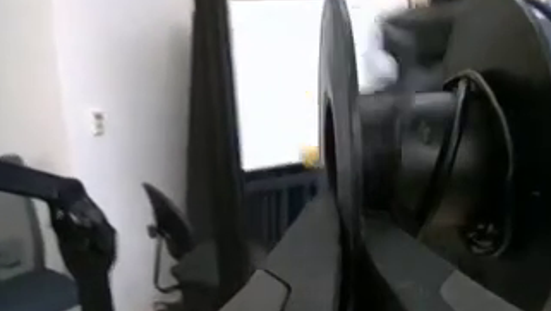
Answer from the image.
What distance separates the spot at pixel (40, 143) from the camera in meters?
=> around 2.81 m
What's the spatial distance between the spot at pixel (306, 59) and the spot at pixel (40, 143) in meters?
=> around 1.42 m
Tell me the distance between the camera and the spot at pixel (191, 121). In meters, please.
=> around 3.21 m
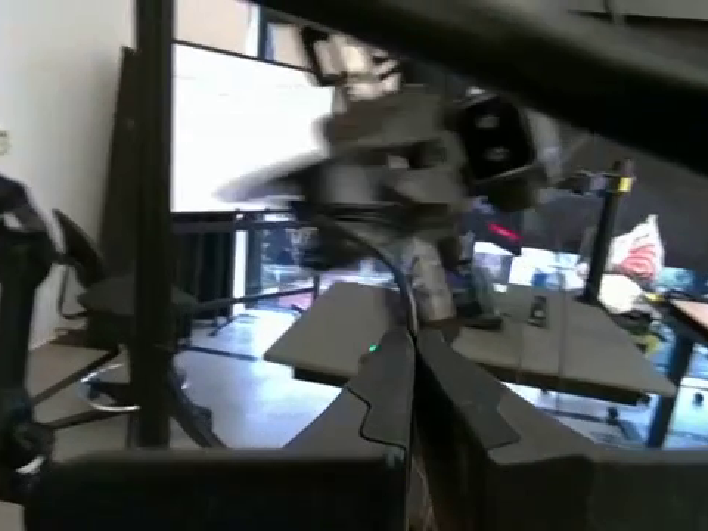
What distance separates the spot at pixel (688, 198) from the camera in meters?
=> around 2.91 m
What's the spatial distance between the spot at pixel (643, 428) and the spot at pixel (309, 325) in meters?
=> around 2.25 m
Tell me the distance between the camera and the spot at pixel (261, 251). In meters, please.
=> around 3.31 m
